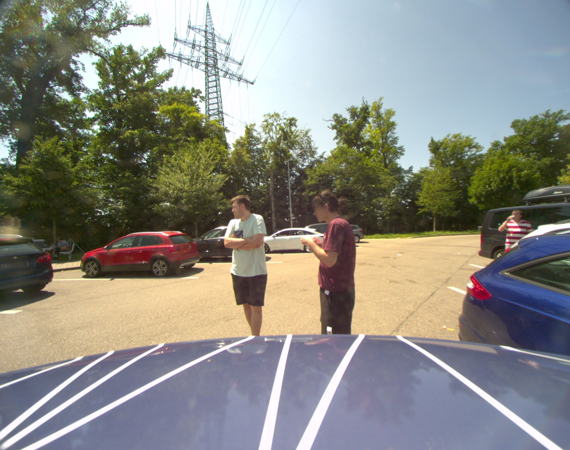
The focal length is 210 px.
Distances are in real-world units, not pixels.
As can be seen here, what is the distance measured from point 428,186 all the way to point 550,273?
29333 mm

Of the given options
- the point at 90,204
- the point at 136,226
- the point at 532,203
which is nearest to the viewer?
the point at 532,203

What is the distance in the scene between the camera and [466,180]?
37338 millimetres

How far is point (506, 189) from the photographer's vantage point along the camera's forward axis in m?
23.2

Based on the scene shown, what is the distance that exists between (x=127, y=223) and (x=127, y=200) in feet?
7.61

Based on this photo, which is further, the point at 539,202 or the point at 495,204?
the point at 495,204

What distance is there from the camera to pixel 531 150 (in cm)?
4448

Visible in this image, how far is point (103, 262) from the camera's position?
283 inches

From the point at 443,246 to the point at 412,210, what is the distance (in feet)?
72.6

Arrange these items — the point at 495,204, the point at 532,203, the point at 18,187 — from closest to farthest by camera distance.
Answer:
1. the point at 532,203
2. the point at 18,187
3. the point at 495,204

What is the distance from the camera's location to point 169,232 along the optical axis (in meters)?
20.5

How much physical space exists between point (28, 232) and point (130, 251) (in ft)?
54.9

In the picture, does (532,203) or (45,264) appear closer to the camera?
(45,264)

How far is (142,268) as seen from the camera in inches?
273

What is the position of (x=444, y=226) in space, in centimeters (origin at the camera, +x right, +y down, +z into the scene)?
(2707, 24, 3551)

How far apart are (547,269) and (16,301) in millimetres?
9596

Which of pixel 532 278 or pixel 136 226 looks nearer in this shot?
pixel 532 278

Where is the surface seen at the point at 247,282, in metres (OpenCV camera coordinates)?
(-0.44, 0.67, 2.49)

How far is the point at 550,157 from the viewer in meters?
43.1

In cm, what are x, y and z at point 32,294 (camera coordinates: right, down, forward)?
(-644, 178, 558)

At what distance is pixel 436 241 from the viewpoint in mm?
17081

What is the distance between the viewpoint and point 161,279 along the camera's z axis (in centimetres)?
679

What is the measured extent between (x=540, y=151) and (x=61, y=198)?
75.9 m
